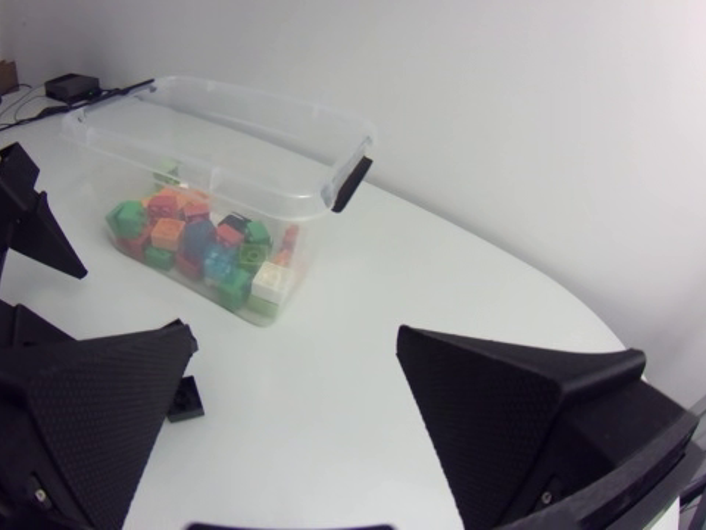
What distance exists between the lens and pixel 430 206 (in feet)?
1.945

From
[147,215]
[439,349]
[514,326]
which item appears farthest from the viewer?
[514,326]

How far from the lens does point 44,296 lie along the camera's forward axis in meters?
0.257

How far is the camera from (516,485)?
0.048m

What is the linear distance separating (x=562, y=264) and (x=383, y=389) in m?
0.439

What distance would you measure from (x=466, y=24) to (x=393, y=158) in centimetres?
27.0

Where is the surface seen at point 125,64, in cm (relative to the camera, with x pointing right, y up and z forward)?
(-62.5, 57.8, 66.1)

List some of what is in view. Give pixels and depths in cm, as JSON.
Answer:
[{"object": "black latch", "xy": [352, 184], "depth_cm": 26.5}]

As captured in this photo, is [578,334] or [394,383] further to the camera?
[578,334]

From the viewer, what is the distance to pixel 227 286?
0.976 feet

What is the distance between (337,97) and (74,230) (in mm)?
479

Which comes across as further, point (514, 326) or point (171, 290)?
point (514, 326)

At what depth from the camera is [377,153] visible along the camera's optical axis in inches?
22.64

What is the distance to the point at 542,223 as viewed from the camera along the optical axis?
1.690 ft

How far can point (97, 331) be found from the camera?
0.849 ft

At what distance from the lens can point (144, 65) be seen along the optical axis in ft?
2.107

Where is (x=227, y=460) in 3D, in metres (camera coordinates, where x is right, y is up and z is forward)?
(-0.095, -0.160, 0.224)

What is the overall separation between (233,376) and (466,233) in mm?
445
